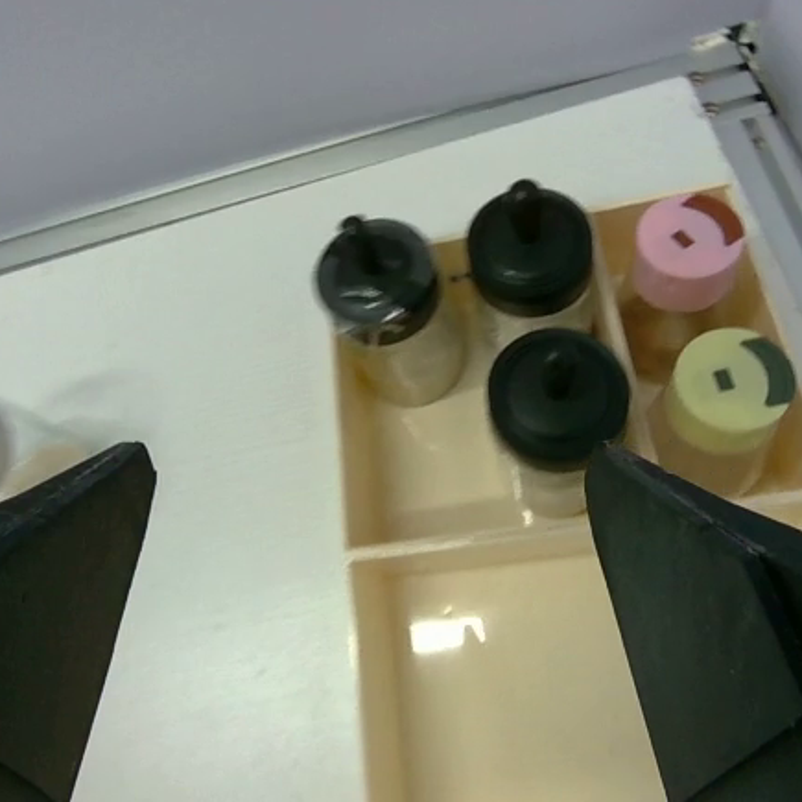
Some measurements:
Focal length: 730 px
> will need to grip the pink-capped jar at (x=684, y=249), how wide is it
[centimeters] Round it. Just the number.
4
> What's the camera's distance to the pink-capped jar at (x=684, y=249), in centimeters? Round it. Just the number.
33
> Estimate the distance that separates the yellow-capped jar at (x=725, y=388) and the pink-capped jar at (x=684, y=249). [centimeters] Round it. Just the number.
7
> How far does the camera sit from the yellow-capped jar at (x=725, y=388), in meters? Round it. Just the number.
0.30
